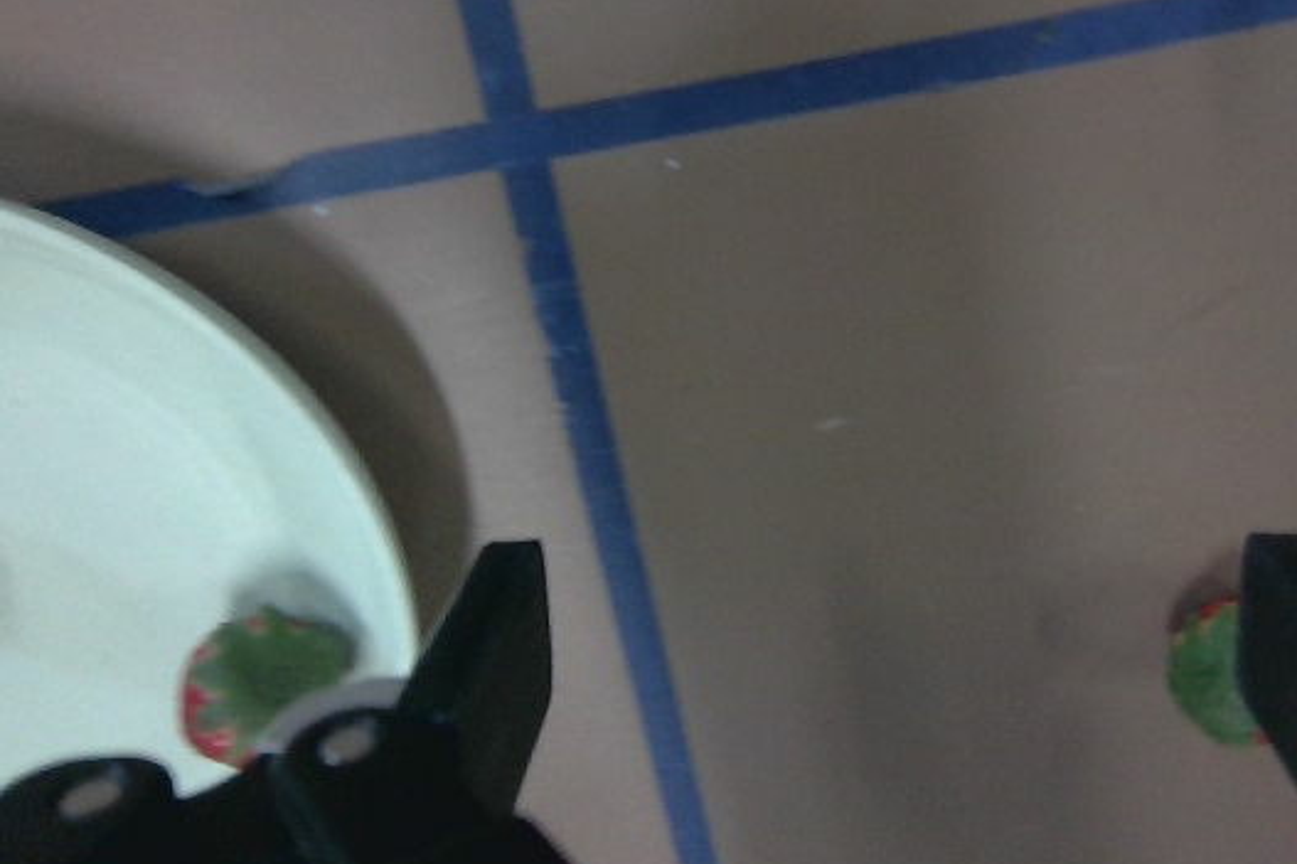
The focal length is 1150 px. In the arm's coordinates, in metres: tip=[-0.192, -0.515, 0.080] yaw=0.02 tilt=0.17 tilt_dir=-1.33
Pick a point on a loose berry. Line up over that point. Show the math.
Loose berry: at (1214, 663)
Spot straight below the gripper: (856, 336)
Gap right in the image ~ 0.078 m
Gap up in the image ~ -0.075 m
Image right, in the arm's axes = (cos(yaw), sin(yaw)) = (cos(0.02), sin(0.02)) = (1.000, 0.020)
Image up, in the arm's axes = (-sin(yaw), cos(yaw)) = (-0.020, 1.000)
Move = gap right * image right + gap up * image up = 0.078 * (1.000, 0.020) + (-0.075) * (-0.020, 1.000) = (0.080, -0.073) m
Goal = tip + move = (-0.192, -0.515) + (0.080, -0.073) = (-0.112, -0.588) m
Length of the move = sqrt(0.080**2 + (-0.073)**2) = 0.108 m
Lined up already (within 0.02 m)? 0.108 >= 0.02, so no
